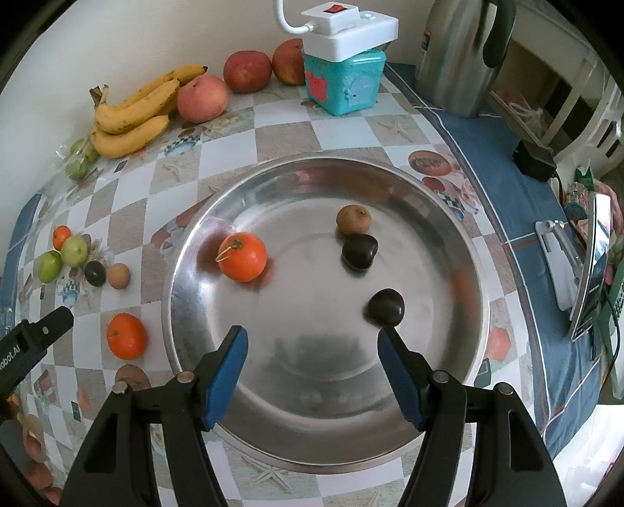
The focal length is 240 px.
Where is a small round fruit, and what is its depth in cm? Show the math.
Location: (241, 259)
Endpoints: (231, 278), (253, 234)
Span in the image = sqrt((253 - 231)**2 + (278 - 234)**2) = 49 px
Physical span ~ 3.6 cm
Depth = focal length * physical span / span in the image = 240 * 3.6 / 49 = 17.6 cm
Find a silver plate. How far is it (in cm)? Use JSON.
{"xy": [312, 405], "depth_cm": 15.2}
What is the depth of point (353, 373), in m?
0.160
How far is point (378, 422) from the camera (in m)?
0.140
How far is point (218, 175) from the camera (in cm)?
22.3
